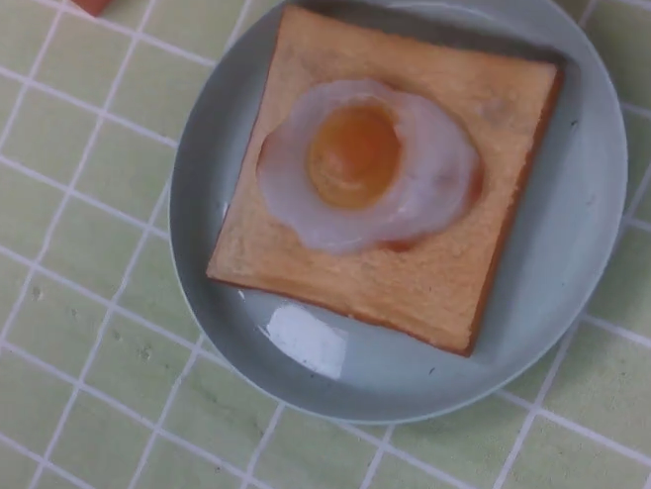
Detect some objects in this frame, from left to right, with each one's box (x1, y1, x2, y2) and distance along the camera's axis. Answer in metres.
1. toast bread slice: [207, 4, 563, 356], 0.342 m
2. fried egg: [257, 79, 482, 253], 0.347 m

